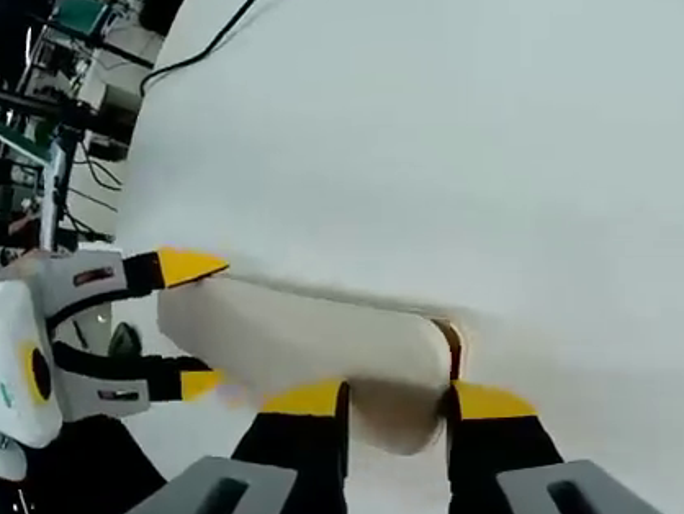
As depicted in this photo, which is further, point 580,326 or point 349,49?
point 349,49

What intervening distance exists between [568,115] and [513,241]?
67mm

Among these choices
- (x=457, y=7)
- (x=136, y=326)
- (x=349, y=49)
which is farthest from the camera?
(x=136, y=326)

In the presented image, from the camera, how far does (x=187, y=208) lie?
0.316 m

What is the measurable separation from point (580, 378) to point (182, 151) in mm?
393

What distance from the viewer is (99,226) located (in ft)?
5.536

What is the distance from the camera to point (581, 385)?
0.119m

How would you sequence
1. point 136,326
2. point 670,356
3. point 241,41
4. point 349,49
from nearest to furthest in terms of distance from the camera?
1. point 670,356
2. point 349,49
3. point 241,41
4. point 136,326

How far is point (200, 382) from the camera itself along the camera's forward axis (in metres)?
0.198

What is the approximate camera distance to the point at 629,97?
4.20 inches

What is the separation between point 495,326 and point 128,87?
2.072m

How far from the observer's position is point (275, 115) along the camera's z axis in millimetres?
246

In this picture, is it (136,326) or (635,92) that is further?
(136,326)

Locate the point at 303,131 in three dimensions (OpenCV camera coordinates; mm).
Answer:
(-28, -85, 226)

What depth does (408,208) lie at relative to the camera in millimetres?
175

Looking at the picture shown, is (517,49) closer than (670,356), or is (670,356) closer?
(670,356)

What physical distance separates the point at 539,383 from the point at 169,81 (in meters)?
0.536

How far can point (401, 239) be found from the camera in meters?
0.177

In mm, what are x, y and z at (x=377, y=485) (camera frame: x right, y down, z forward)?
(16, 139, 177)

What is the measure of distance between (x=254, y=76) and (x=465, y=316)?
0.856 ft

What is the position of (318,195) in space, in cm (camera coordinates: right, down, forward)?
(-1.5, -3.8, 21.3)

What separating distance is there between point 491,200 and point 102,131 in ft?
7.779

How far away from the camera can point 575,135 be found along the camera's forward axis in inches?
4.91
